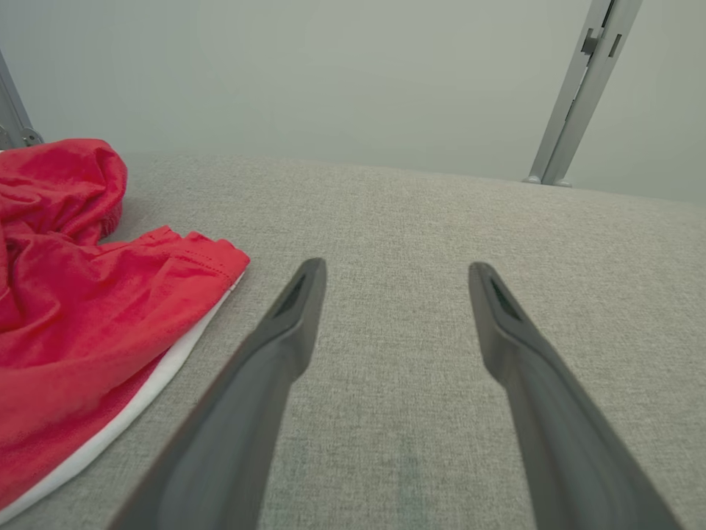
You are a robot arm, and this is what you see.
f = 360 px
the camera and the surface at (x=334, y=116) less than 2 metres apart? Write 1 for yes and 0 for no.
1
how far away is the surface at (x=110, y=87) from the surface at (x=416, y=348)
About 71.6 centimetres apart.
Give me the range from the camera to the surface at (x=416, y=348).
It's about 19.0 centimetres away.
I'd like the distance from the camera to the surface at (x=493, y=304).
Estimated at 8.3 centimetres.
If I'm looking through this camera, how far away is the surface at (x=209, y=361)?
Somewhere near 18.3 centimetres.
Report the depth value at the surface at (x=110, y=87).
It's roughly 62.5 centimetres from the lens.
